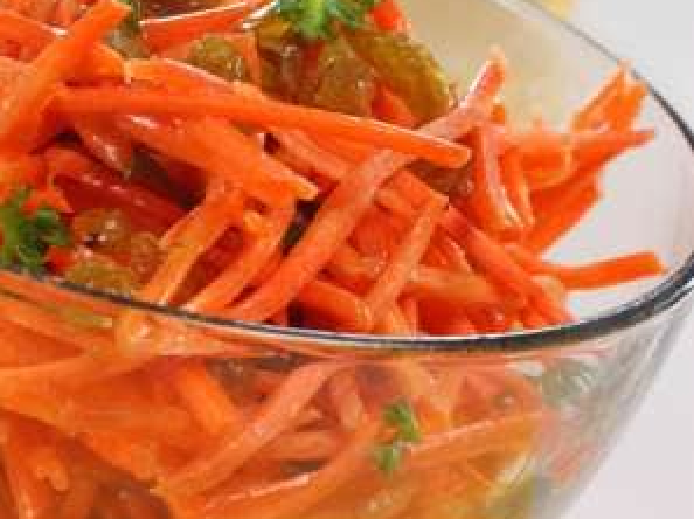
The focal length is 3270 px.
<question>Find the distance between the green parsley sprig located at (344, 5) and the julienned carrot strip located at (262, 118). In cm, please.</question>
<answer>Looks like 3.3 cm.</answer>
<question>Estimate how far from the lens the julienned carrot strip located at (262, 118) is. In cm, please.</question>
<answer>Its depth is about 45.2 cm.</answer>
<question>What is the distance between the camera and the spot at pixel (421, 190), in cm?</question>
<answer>About 46.2 cm from the camera.</answer>
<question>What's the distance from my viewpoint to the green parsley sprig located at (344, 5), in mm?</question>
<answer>476 mm or so.</answer>
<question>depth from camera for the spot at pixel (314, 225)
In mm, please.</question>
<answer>The spot at pixel (314, 225) sits about 449 mm away.</answer>
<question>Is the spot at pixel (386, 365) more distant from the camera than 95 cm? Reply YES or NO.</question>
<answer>NO</answer>
